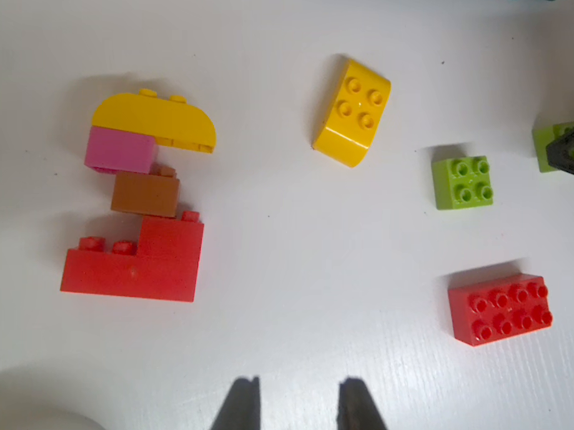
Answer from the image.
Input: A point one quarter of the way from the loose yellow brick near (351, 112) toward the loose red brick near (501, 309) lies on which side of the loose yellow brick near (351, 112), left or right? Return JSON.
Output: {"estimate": "right"}
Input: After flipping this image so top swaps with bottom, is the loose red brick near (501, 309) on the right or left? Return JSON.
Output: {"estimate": "right"}
